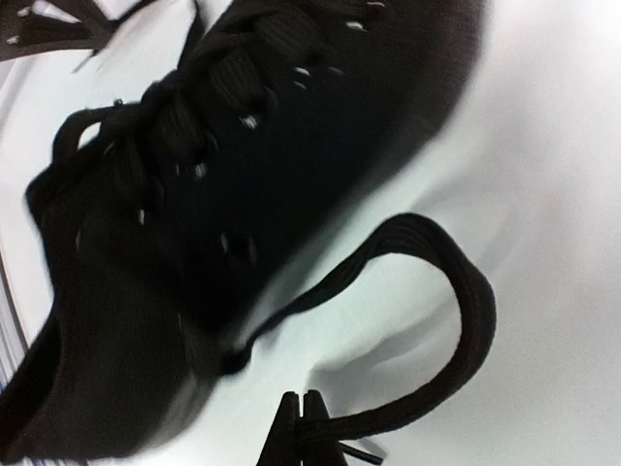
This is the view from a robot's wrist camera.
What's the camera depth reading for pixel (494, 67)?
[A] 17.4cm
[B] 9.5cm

[B]

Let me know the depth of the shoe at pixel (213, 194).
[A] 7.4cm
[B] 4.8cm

[A]

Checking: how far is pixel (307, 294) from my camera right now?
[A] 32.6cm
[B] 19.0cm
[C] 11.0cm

[C]

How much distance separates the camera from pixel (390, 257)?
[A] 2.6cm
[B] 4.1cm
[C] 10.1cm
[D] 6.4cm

[C]

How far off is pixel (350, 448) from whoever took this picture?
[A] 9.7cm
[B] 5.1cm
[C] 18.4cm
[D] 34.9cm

[A]

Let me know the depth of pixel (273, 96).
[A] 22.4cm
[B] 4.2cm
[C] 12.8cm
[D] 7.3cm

[D]

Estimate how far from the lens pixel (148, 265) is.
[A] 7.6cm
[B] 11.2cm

[A]

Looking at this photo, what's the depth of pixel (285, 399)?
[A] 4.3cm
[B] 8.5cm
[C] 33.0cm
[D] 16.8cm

[B]

